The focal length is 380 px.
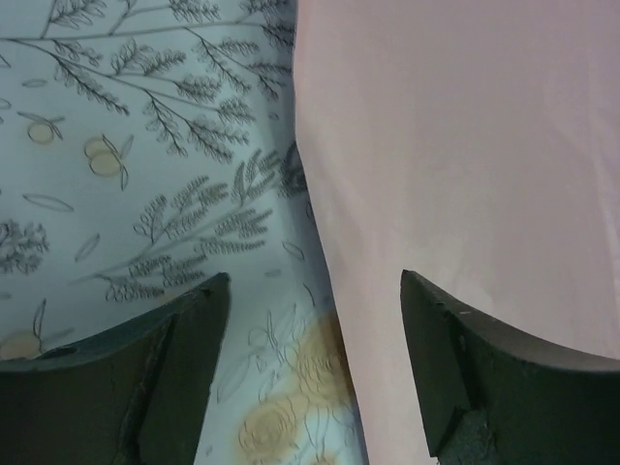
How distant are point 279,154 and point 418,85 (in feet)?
0.304

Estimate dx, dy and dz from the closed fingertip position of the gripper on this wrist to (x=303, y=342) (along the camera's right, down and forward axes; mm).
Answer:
(-3, 29, 22)

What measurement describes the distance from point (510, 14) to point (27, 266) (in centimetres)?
29.3

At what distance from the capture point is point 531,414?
60mm

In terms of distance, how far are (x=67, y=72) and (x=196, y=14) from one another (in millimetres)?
53

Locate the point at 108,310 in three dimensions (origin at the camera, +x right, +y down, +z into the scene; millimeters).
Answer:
(-73, 27, 133)

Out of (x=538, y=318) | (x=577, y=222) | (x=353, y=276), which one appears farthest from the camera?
(x=577, y=222)

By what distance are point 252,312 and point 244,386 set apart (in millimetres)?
31

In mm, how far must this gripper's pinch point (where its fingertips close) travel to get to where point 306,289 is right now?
23

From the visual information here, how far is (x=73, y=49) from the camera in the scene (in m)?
0.127

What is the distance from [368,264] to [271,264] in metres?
0.052

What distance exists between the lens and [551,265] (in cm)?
26.8

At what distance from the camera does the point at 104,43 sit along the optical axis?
0.132 m

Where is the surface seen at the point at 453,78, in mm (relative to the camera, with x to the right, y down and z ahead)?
(79, -89, 217)

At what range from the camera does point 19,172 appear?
120 mm

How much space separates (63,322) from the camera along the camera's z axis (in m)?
0.126

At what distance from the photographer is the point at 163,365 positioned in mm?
90

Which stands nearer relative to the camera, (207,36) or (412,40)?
(207,36)

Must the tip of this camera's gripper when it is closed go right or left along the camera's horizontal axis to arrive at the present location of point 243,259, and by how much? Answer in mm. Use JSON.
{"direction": "left", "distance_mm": 28}

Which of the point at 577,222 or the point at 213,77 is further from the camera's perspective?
the point at 577,222

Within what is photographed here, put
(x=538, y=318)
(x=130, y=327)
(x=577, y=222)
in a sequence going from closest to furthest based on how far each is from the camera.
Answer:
(x=130, y=327)
(x=538, y=318)
(x=577, y=222)

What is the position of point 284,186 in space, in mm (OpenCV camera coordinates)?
(-14, -21, 166)

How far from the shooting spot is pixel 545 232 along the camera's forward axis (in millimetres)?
264

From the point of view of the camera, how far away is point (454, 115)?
21.8 cm

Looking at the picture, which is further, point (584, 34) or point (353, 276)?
point (584, 34)

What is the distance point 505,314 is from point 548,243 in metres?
0.067

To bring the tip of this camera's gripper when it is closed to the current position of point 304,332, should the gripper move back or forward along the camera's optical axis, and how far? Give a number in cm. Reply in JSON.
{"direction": "forward", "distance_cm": 2.2}
